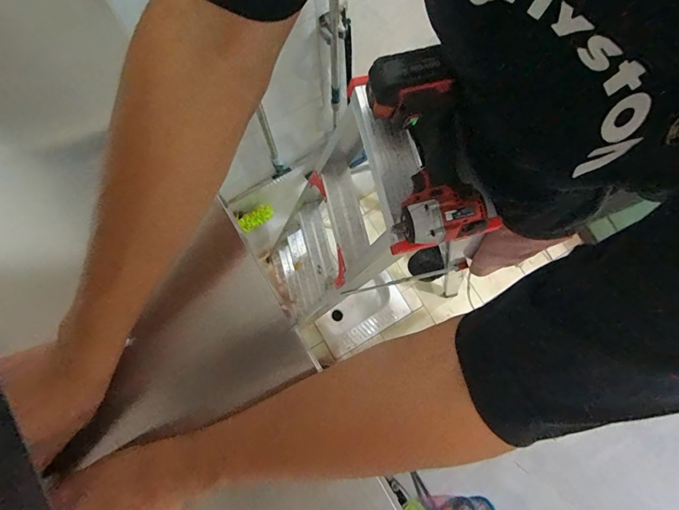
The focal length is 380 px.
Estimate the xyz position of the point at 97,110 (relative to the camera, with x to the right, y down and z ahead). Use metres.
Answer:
(-0.436, -0.261, 0.693)

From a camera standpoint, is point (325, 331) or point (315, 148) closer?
point (315, 148)

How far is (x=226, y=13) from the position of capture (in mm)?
229

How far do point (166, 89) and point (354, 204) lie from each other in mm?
633

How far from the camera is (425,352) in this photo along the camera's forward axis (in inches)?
9.93

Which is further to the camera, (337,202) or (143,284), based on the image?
(337,202)

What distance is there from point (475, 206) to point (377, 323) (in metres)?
1.519

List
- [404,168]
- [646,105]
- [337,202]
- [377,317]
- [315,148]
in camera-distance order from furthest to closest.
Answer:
[377,317] → [315,148] → [337,202] → [404,168] → [646,105]

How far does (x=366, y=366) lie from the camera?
27.6cm

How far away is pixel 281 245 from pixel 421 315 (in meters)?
0.824

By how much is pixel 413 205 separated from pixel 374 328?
4.941 feet

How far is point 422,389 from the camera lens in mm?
241

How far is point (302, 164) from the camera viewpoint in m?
1.417

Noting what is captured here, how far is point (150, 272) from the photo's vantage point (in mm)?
301

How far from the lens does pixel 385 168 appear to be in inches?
22.80

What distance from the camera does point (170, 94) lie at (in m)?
0.242

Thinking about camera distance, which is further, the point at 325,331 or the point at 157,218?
the point at 325,331

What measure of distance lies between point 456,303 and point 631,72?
5.535 ft

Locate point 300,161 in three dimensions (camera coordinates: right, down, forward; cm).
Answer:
(-14.3, -34.2, 140.7)

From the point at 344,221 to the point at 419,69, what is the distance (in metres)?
0.394

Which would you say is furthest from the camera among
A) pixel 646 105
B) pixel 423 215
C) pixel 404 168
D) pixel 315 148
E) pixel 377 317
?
pixel 377 317

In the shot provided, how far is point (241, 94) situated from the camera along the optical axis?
266 mm

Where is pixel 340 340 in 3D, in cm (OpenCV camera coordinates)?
(0.4, 43.7, 197.6)
